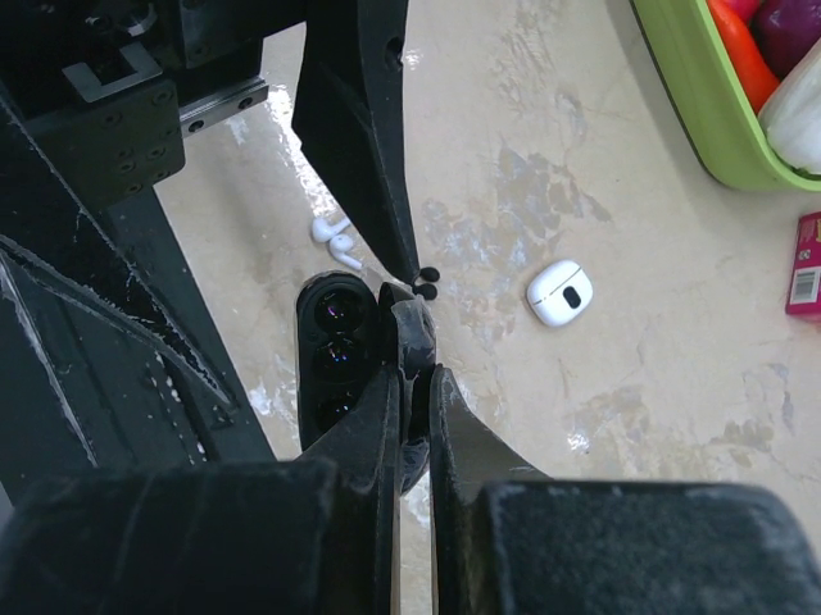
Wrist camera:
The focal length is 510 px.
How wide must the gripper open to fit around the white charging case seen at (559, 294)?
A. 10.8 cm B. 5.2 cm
B
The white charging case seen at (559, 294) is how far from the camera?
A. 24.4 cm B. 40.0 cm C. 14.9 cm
B
